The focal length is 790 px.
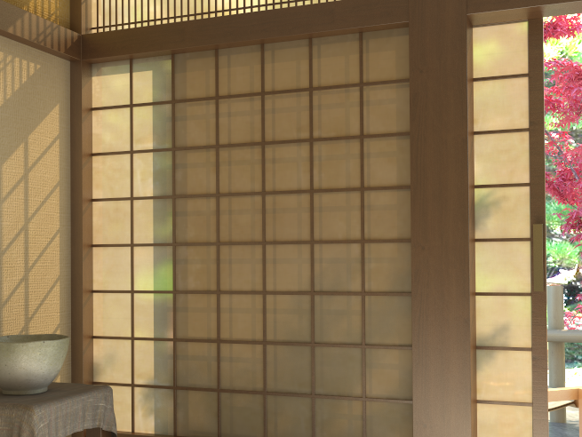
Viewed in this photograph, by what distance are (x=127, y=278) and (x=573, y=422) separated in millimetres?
4079

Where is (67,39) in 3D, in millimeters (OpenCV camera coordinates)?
(-1176, -939, 4158)

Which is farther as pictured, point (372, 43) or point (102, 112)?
point (102, 112)

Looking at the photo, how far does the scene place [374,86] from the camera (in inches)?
149

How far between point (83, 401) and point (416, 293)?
1524 mm

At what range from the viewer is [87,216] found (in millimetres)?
4265

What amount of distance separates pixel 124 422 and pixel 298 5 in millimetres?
2339

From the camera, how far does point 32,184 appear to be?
3.96 metres

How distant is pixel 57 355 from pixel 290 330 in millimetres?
1166

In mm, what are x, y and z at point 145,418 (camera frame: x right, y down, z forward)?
(-774, 1064, 4140)

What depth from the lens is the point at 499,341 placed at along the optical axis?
143 inches

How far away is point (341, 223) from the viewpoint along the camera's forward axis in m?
3.80

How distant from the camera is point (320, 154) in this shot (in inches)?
152

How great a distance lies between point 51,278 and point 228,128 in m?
1.21

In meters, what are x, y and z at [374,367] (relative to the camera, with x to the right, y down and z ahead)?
(0.40, 0.70, 3.71)

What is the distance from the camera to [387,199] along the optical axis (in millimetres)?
3727

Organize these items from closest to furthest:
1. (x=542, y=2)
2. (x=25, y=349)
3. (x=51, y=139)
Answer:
(x=25, y=349)
(x=542, y=2)
(x=51, y=139)

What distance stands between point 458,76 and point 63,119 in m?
2.08

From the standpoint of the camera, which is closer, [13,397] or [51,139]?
[13,397]

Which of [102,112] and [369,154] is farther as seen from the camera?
[102,112]

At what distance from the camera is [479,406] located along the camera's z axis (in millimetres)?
3640

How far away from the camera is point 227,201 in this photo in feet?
13.2

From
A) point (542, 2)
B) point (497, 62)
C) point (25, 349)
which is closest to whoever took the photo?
point (25, 349)
